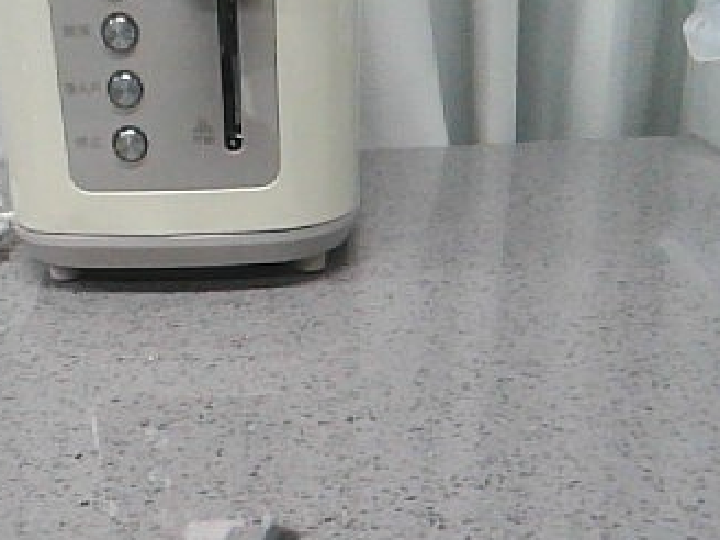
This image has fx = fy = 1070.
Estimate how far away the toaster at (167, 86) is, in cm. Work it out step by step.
Real size ≈ 13.9 cm
Opposite edges: (1, 86), (356, 86)
Size in pixels = 356 - 1 = 355 px
Depth = focal length * real size / size in pixels = 1070 * 13.9 / 355 = 41.9 cm
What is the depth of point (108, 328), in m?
0.41
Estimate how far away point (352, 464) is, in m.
0.31
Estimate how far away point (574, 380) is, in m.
0.35
